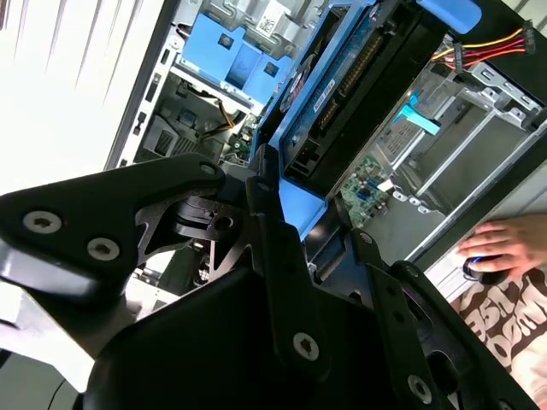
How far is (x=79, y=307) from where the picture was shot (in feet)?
0.214

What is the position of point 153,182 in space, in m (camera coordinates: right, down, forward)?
(-0.032, -0.006, 0.091)

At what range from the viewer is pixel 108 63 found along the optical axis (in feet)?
1.456

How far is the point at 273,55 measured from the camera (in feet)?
0.921

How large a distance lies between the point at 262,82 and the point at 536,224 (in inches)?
20.04

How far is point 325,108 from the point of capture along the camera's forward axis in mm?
137

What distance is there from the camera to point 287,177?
0.489 ft

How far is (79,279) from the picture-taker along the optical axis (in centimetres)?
6.3

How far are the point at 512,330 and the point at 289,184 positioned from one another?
2.636ft

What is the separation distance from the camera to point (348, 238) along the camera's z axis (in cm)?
12.7

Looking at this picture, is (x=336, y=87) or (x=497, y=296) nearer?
(x=336, y=87)

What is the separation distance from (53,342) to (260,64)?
260 mm

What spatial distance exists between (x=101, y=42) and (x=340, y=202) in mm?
429

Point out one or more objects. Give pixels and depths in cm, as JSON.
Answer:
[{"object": "disk", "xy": [342, 94], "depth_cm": 13.3}]

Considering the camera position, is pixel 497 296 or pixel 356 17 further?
pixel 497 296

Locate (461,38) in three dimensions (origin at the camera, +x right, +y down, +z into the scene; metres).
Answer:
(0.150, -0.131, 0.264)

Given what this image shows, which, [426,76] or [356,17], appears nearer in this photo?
[356,17]

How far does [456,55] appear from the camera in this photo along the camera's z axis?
26.4cm
